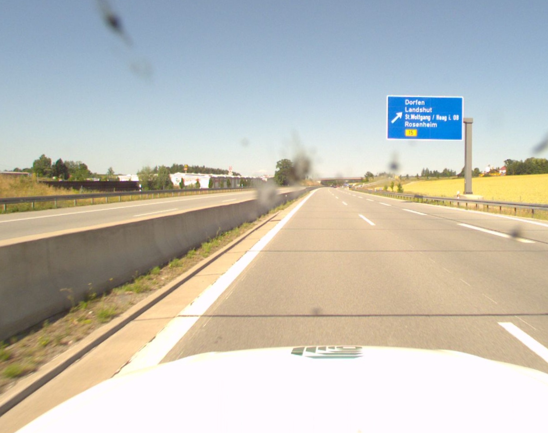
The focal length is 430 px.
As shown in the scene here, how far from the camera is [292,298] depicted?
605cm

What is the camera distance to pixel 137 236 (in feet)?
25.7

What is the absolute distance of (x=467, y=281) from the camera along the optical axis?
6524 mm

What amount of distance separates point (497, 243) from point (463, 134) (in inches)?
1288

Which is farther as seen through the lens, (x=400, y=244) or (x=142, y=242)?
(x=400, y=244)

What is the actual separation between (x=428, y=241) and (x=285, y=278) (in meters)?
5.93

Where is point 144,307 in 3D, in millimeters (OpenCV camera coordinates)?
(-1592, 1115, 5812)

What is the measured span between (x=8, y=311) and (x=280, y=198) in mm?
26434

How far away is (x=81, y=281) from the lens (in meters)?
5.95

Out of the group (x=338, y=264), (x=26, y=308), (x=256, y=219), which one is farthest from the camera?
(x=256, y=219)

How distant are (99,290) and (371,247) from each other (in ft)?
20.9

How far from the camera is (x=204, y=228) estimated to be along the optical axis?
11783 mm

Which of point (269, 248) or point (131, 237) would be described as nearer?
point (131, 237)

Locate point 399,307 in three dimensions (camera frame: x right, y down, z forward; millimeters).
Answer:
(1569, 1108, 5325)

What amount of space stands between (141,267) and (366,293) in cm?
376

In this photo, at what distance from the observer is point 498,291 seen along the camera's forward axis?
5924 mm

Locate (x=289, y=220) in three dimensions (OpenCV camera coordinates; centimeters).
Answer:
(79, 14, 1891)

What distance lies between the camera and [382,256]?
9.08 m

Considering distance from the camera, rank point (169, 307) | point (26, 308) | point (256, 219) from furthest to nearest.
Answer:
point (256, 219) → point (169, 307) → point (26, 308)

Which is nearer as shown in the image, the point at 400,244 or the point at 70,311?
the point at 70,311

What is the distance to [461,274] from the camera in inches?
285

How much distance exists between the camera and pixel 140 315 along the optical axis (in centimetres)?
557

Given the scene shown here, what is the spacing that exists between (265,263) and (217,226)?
177 inches
